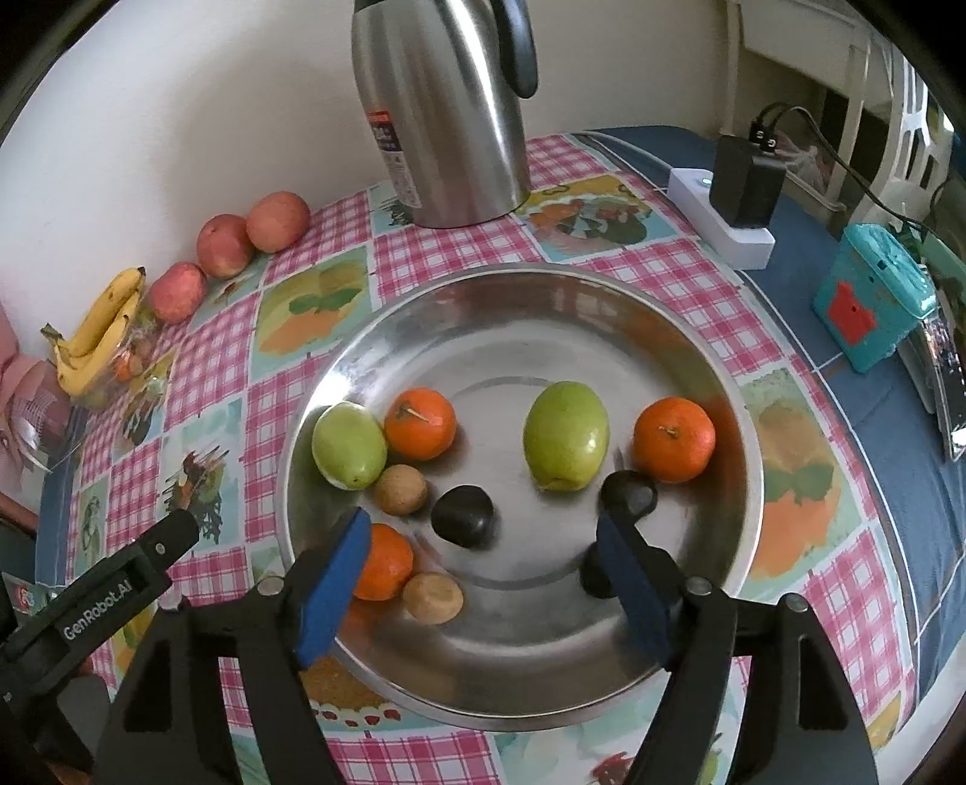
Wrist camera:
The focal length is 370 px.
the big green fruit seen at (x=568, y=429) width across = 3.7 centimetres
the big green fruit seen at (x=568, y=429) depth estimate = 15.1 centimetres
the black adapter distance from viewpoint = 15.8 centimetres
